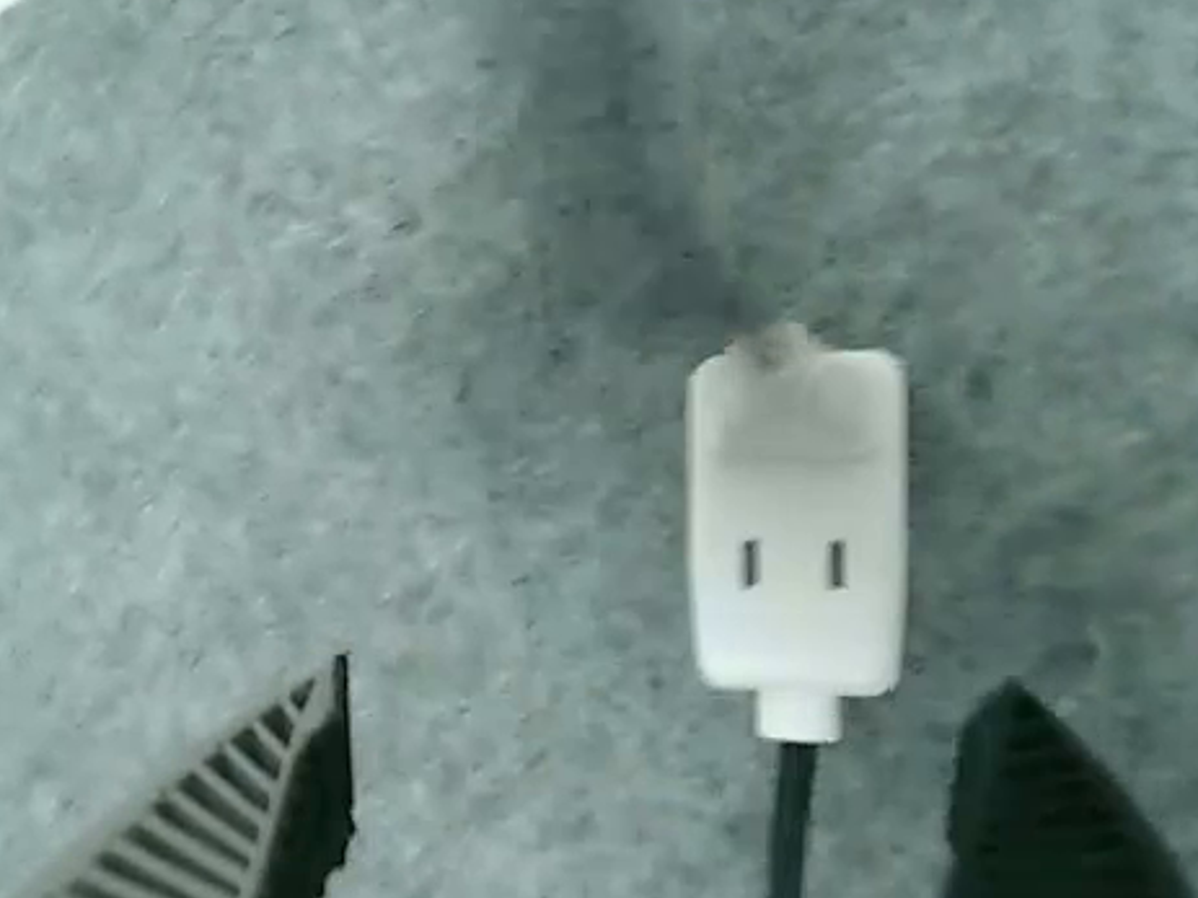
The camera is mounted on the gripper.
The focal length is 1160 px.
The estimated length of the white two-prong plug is sixty-three millimetres.
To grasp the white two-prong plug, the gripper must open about thirty millimetres.
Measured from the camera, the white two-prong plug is one hundred sixty-six millimetres away.
